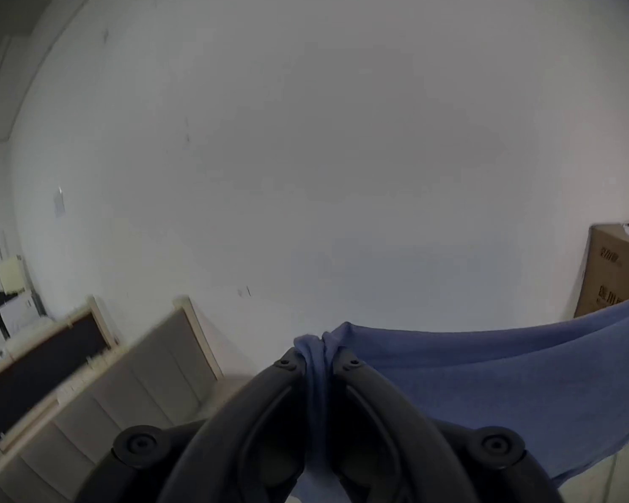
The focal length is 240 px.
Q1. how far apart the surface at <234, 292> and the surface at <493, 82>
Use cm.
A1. 104.0

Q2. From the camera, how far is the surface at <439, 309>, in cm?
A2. 65.6

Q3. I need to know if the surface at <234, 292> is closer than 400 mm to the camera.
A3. no

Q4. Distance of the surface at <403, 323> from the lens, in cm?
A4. 69.6

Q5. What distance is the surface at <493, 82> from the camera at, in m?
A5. 0.420

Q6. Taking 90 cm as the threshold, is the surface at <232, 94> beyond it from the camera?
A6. no

